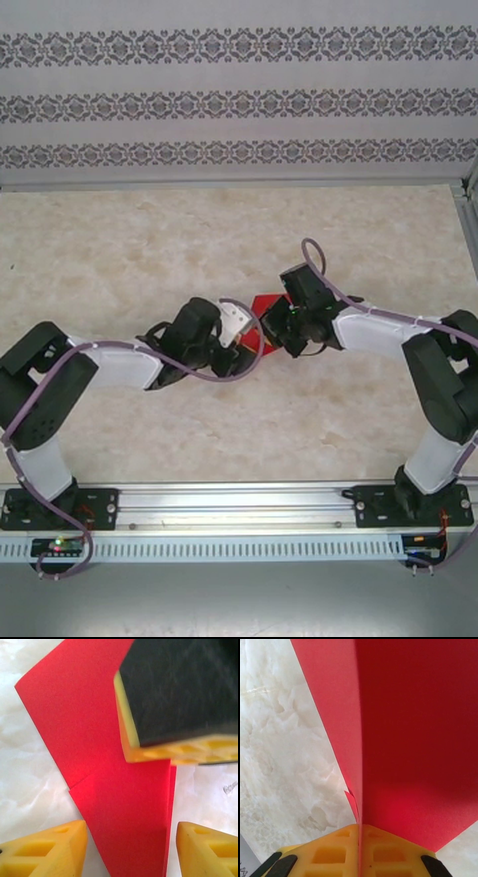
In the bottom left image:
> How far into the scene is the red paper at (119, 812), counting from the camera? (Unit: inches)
4.3 inches.
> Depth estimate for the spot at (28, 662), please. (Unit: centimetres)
16.6 centimetres.
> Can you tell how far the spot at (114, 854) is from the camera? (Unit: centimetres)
11.0 centimetres.
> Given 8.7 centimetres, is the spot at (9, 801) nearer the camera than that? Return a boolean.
False
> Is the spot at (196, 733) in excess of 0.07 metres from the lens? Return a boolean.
False
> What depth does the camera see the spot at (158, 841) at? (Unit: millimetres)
99 millimetres.
